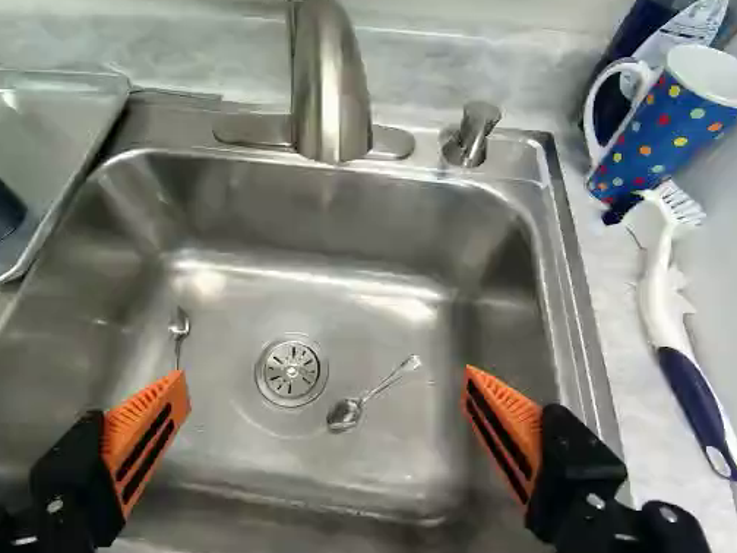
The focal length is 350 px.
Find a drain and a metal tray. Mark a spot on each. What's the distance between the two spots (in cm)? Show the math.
Drain: pixel (291, 370), depth ≈ 52.5 cm
Metal tray: pixel (60, 193), depth ≈ 38.8 cm
Difference in the image plane ≈ 33.5 cm
Depth difference = 52.5 - 38.8 = 13.7 cm
Straight-line distance = √(difference in the image plane² + depth difference²) = √(33.5² + 13.7²) = 36.2 cm
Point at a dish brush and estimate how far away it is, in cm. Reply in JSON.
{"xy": [679, 319], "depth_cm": 31.5}
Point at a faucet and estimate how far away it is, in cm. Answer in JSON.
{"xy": [331, 85], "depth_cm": 19.3}
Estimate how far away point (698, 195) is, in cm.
31.3
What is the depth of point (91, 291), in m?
0.413
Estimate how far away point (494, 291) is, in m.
0.446
